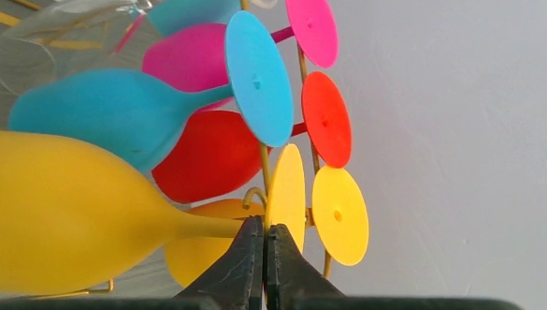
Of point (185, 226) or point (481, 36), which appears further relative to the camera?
point (481, 36)

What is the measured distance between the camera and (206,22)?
0.373 m

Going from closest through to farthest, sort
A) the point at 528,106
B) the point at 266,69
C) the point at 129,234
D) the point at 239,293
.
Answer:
the point at 239,293 → the point at 129,234 → the point at 266,69 → the point at 528,106

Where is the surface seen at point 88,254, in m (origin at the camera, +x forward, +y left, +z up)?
(0.159, 0.074, -0.040)

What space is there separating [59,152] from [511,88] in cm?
46.4

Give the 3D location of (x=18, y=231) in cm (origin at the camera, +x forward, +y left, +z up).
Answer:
(14.9, 9.6, -2.9)

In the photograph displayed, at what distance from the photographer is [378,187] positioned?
0.526 meters

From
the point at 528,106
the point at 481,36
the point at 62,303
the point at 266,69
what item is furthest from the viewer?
the point at 481,36

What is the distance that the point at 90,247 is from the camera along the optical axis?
15.9 cm

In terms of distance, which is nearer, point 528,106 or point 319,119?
point 319,119

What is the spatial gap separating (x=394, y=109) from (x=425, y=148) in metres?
0.065

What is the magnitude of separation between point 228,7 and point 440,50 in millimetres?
275

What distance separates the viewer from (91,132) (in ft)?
0.778

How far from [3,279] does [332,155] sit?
8.38 inches

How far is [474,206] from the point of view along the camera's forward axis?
46.5 centimetres

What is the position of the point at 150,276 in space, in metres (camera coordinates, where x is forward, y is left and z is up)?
(0.545, 0.170, -0.167)

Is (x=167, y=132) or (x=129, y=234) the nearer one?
(x=129, y=234)

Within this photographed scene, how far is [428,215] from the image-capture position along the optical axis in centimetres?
49.0

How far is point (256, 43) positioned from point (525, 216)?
376 millimetres

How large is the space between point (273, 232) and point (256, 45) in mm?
138

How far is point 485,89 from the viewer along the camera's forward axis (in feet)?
1.540

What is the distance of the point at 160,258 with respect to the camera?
0.566m

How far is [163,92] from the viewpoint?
9.71 inches
